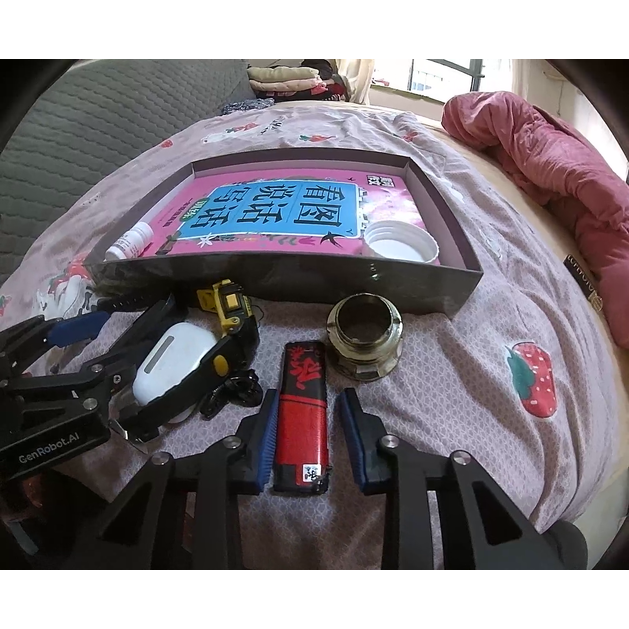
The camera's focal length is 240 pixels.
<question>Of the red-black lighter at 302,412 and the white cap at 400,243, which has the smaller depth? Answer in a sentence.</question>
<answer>The red-black lighter is nearer the lens.</answer>
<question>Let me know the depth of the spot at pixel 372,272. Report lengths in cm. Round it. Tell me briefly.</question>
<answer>Approximately 12cm.</answer>
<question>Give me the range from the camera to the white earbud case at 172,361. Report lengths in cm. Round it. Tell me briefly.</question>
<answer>Somewhere near 11cm.</answer>
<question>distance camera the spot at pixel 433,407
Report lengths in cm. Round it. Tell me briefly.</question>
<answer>Somewhere near 11cm.</answer>
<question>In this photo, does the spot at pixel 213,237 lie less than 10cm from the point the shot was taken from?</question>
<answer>no</answer>
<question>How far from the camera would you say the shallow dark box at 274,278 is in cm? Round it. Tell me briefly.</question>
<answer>Approximately 13cm.</answer>
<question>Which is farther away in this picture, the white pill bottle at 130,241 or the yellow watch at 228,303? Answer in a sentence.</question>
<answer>That would be the white pill bottle.</answer>
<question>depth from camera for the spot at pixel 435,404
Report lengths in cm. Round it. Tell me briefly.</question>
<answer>Around 11cm.</answer>
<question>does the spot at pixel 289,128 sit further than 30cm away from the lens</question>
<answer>yes</answer>
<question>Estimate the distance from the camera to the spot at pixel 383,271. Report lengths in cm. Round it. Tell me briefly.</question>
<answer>11cm from the camera.</answer>
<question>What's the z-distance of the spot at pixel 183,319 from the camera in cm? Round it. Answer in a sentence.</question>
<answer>It's roughly 14cm from the lens.</answer>
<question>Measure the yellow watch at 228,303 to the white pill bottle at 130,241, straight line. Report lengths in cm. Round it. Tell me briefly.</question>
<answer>14cm or so.</answer>
